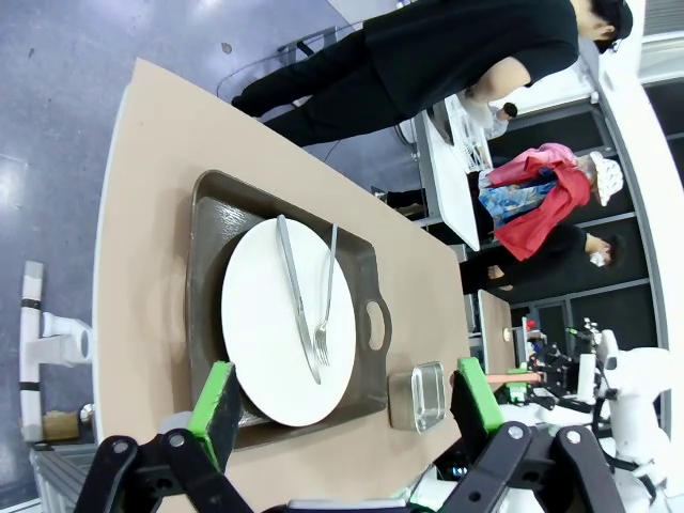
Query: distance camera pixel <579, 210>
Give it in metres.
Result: about 4.0m
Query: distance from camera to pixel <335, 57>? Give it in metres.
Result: about 1.3m
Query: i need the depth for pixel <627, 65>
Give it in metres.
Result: about 3.4m
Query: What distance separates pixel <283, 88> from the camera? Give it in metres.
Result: about 1.4m
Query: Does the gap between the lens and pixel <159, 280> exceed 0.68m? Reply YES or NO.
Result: NO
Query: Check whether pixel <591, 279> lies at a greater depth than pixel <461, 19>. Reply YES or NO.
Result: YES
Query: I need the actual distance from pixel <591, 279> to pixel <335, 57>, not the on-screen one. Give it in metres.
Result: about 4.0m
